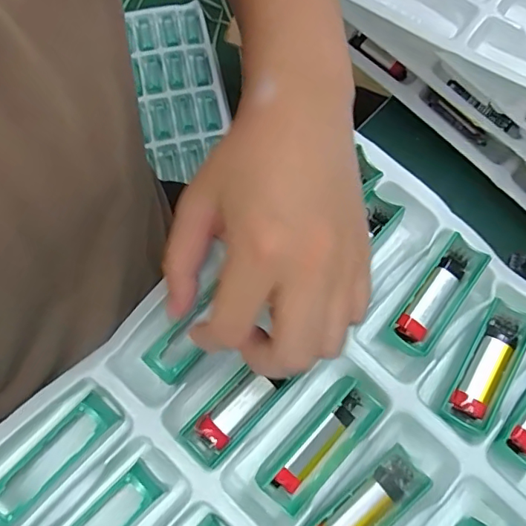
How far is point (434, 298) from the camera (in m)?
0.301
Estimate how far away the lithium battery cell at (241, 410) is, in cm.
28.3
